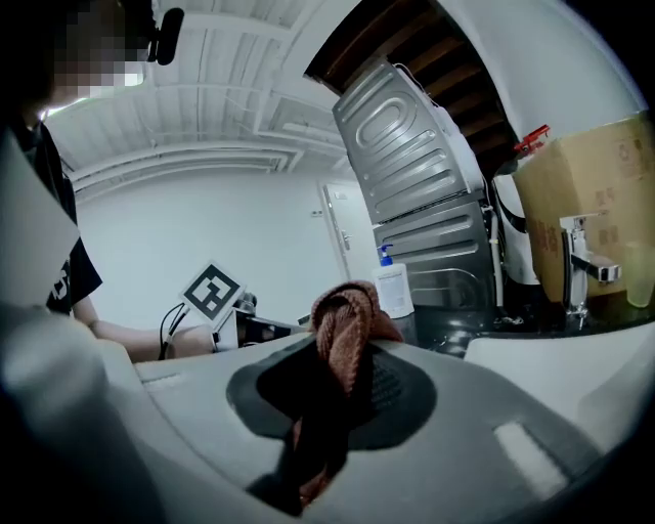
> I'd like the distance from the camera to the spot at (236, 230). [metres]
1.74 m
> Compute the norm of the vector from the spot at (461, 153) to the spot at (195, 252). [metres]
2.34 m
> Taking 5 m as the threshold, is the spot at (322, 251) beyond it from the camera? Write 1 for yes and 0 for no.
0
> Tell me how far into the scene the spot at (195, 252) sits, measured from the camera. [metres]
1.46 m
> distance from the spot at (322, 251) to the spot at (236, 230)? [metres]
1.23 m
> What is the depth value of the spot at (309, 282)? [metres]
2.15 m
